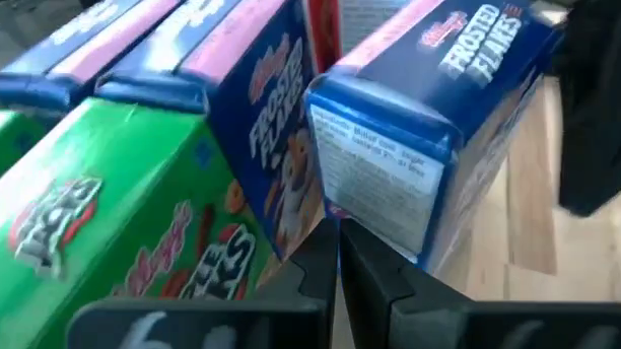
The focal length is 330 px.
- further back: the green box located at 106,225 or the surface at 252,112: The surface at 252,112
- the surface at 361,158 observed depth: 8.6 cm
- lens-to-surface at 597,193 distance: 12.2 cm
